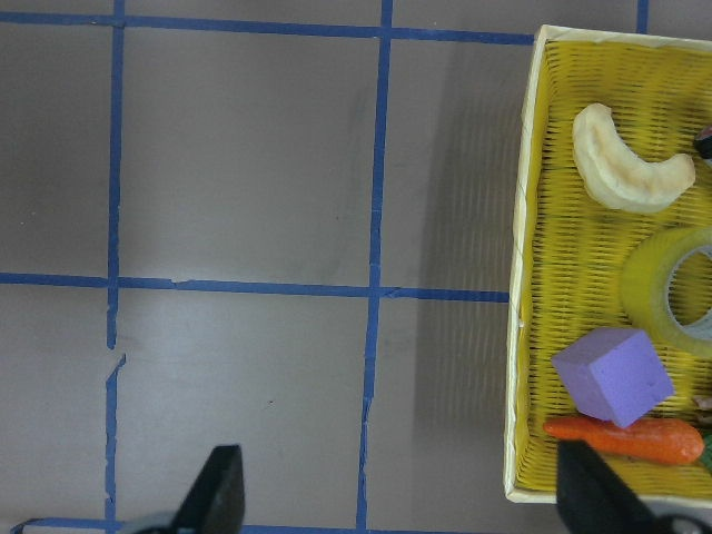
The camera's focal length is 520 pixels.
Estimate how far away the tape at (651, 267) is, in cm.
46.0
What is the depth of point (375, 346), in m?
0.488
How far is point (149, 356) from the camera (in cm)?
48.6
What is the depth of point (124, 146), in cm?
47.1
